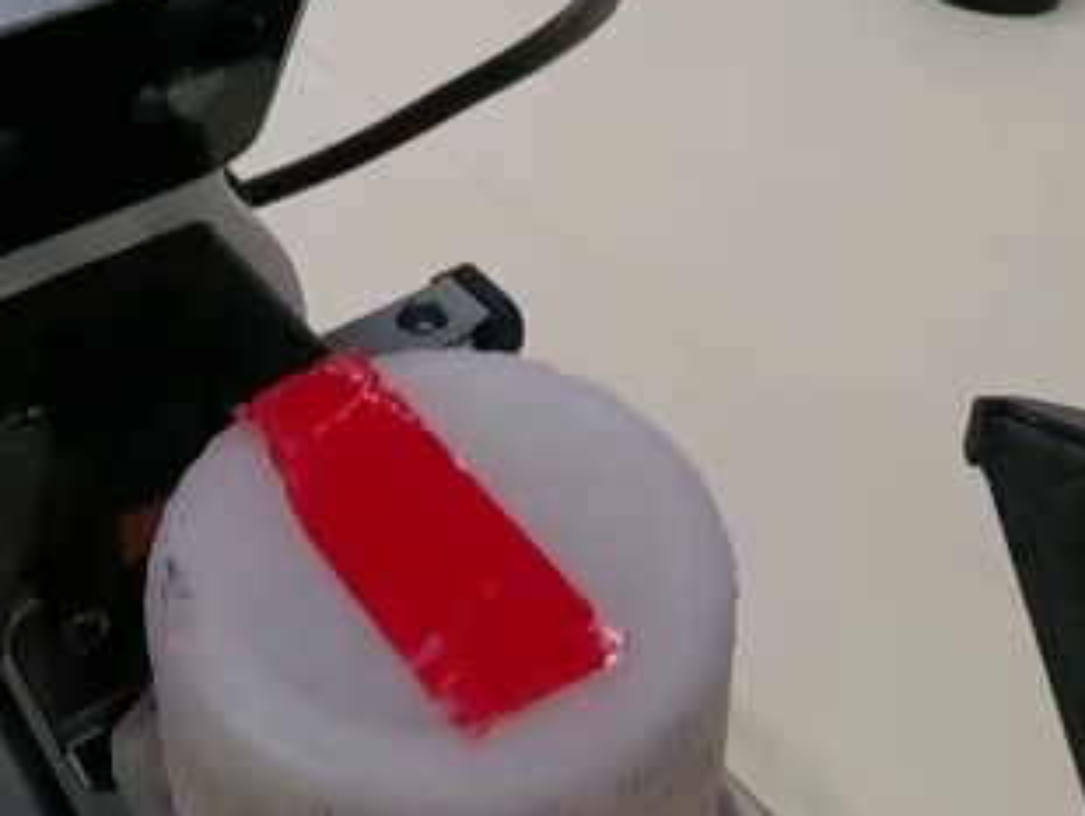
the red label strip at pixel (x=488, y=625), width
~1.2 cm

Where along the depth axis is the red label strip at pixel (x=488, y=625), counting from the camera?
~9.1 cm

